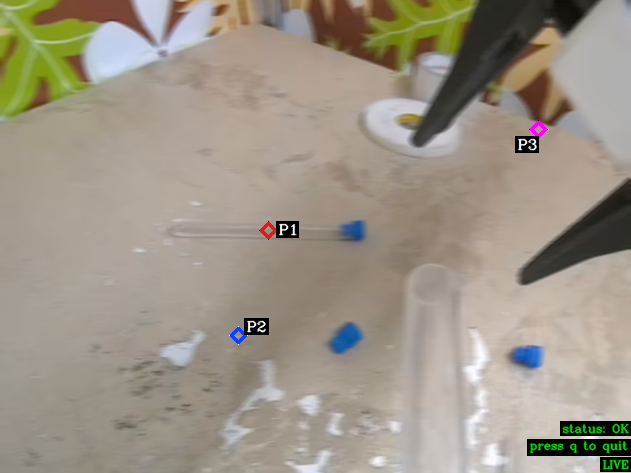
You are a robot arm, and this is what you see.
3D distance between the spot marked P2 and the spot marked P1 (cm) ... 11.1
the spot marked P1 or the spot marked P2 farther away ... spot marked P1
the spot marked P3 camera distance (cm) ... 65.2
